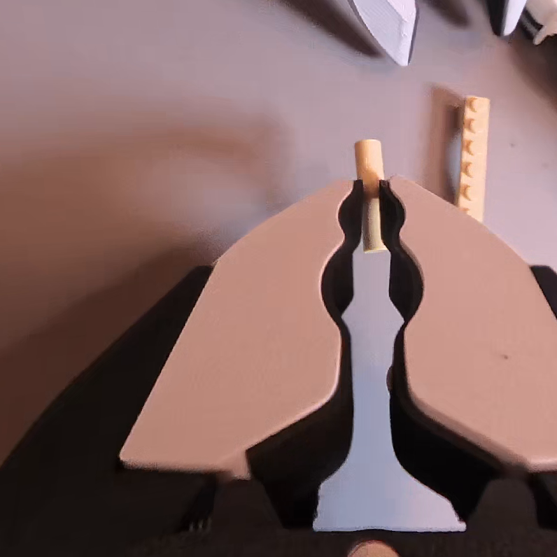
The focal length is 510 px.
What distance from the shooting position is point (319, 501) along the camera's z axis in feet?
0.526

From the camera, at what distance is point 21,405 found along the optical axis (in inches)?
6.55

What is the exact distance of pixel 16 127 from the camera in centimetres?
17.6

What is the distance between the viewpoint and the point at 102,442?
0.243 feet

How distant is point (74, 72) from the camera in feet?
0.583

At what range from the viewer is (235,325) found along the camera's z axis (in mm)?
87

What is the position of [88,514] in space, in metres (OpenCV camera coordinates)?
(-0.020, 0.026, 0.067)

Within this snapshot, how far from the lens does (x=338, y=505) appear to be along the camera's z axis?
160mm

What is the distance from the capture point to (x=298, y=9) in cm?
17.8

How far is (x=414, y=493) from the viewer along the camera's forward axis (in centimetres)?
15.9
